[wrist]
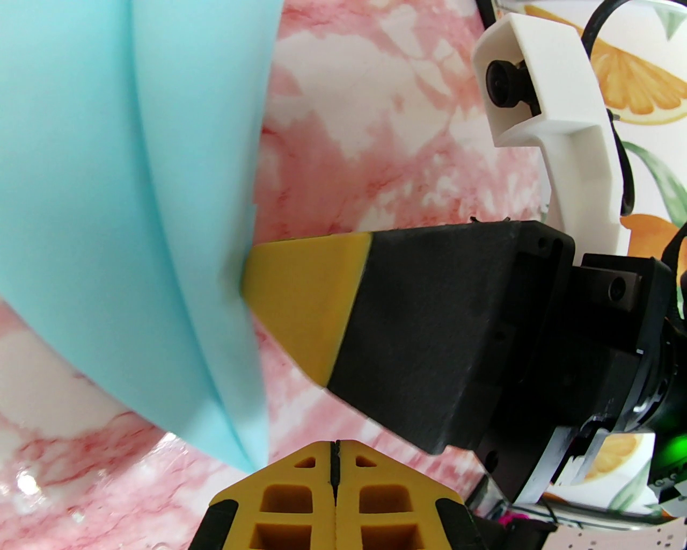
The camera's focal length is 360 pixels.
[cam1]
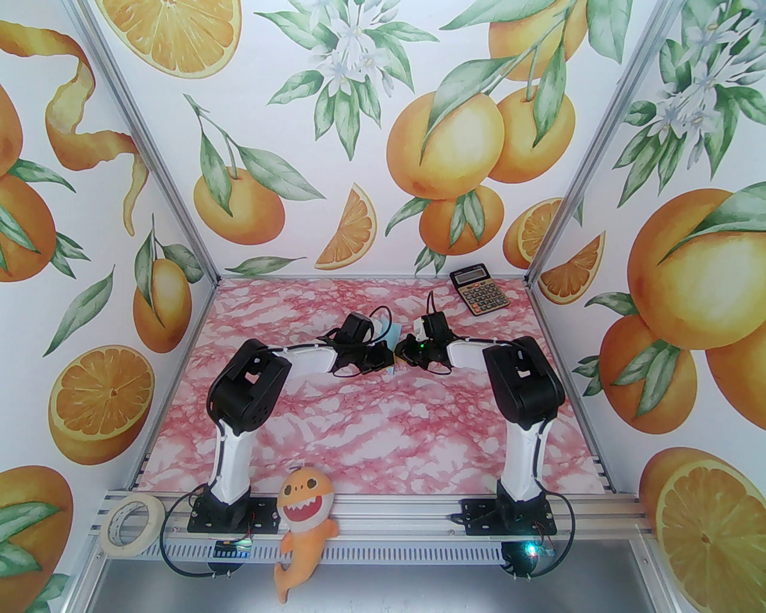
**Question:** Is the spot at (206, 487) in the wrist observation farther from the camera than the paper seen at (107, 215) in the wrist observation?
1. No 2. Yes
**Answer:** 2.

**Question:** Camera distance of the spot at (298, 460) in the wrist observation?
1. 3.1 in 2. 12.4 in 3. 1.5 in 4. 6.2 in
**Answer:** 1.

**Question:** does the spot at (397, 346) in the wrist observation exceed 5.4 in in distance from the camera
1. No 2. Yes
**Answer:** 1.

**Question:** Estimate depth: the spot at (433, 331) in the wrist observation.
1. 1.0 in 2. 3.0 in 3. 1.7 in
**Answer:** 2.

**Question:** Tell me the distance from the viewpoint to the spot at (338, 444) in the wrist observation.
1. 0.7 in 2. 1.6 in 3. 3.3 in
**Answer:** 3.

